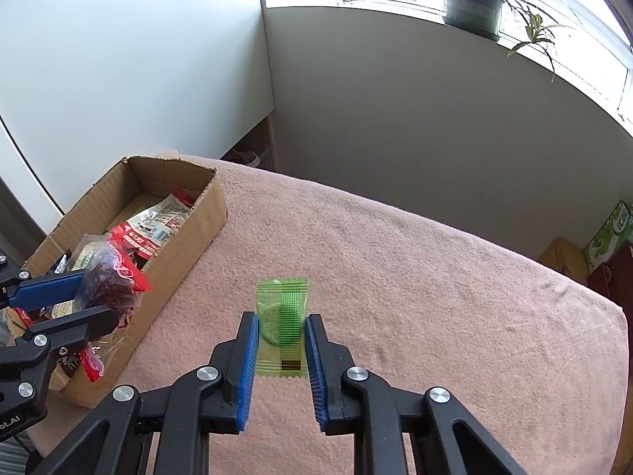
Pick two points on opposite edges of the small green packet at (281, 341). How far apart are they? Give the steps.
Actual size ≈ 4.6 cm
Endpoints: (281, 377), (282, 279)
Apparent size = √((282 - 281)² + (377 - 279)²) = 98 px
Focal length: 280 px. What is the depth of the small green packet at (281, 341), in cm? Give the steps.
Distance from the camera = focal length · actual size / apparent size = 280 · 4.6 / 98 = 13.1 cm
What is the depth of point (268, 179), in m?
0.33
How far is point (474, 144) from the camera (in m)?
0.52
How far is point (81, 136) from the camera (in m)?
0.29
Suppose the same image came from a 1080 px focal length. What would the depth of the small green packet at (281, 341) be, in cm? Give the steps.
Distance from the camera = focal length · actual size / apparent size = 1080 · 4.6 / 98 = 50.7 cm
